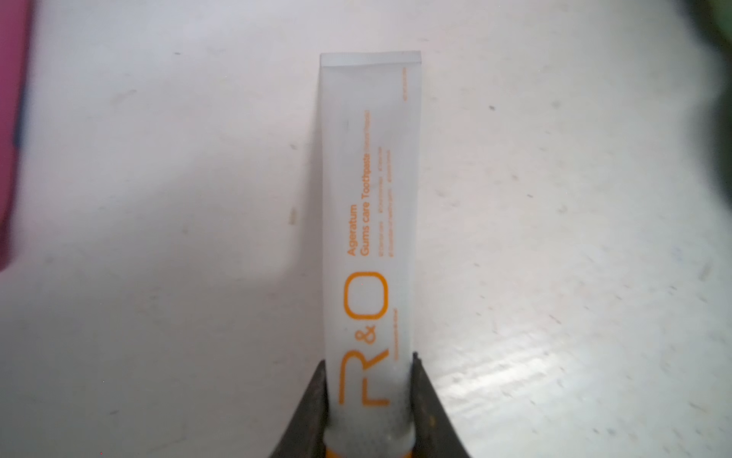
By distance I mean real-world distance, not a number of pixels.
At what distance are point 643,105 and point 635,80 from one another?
0.040ft

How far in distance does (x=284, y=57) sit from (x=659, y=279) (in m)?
0.198

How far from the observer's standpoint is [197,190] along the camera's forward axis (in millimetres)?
124

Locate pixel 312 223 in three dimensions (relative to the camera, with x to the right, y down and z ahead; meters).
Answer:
(-0.024, -0.001, 0.120)

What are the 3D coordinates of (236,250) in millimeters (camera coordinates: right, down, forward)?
(-60, 11, 120)

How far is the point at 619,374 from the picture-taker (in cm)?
10.7

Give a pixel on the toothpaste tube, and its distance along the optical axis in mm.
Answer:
[368,221], 89 mm

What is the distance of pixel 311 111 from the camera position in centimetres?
12.6

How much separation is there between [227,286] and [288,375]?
4.7 centimetres

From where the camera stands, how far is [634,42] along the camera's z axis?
0.406ft

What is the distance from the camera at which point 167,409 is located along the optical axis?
0.112 m

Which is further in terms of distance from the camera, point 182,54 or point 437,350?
point 182,54

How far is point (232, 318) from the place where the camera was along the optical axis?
116 mm

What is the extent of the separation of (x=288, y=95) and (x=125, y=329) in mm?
127

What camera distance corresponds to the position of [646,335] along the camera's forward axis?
0.108m

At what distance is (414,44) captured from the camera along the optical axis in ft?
0.420
